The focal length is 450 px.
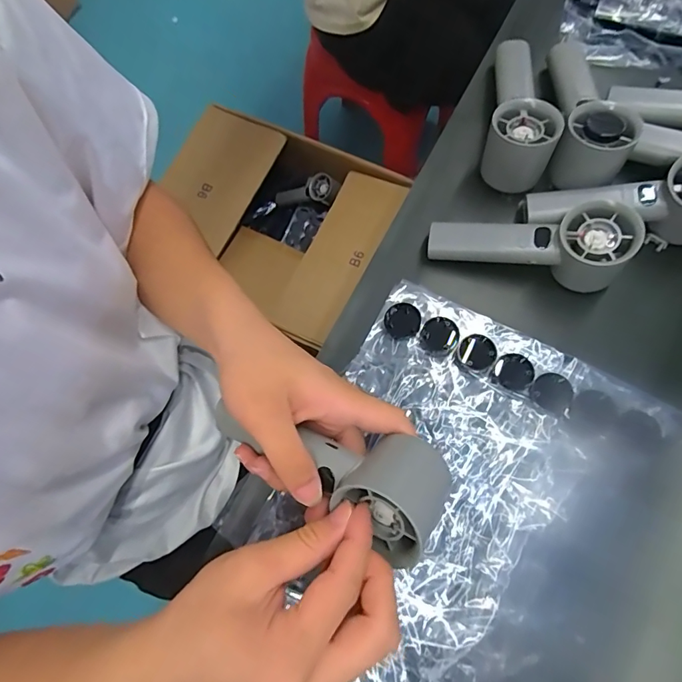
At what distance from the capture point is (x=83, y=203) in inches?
11.47

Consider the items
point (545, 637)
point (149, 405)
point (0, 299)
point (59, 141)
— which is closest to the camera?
point (0, 299)

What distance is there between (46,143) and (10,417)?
0.509 ft

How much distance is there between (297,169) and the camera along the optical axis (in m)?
1.03

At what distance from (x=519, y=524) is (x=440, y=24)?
0.76 meters

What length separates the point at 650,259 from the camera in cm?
40.6

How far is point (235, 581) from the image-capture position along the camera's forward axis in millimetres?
225

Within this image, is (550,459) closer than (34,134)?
No

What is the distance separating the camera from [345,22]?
0.71 m

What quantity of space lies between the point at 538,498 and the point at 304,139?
851mm

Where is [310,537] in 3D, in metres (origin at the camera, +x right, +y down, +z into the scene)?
(-0.017, 0.108, 0.245)

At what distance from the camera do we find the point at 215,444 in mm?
462

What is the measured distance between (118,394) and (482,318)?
0.29 meters

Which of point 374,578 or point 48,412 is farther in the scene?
point 48,412

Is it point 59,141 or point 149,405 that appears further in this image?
point 149,405

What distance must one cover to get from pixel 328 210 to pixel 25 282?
31.28 inches

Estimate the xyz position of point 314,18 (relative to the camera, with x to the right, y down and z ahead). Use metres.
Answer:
(-0.044, -0.536, 0.744)

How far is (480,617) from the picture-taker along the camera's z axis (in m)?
0.31

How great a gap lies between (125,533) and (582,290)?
486 mm

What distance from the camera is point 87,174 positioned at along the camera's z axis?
11.19 inches

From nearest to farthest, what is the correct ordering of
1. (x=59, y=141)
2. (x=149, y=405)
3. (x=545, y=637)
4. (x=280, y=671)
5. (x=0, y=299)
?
(x=280, y=671)
(x=0, y=299)
(x=59, y=141)
(x=545, y=637)
(x=149, y=405)

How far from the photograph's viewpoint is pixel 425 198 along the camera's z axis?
0.44m

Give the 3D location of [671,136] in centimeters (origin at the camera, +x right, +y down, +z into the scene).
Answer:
(29.1, -18.0, 39.4)
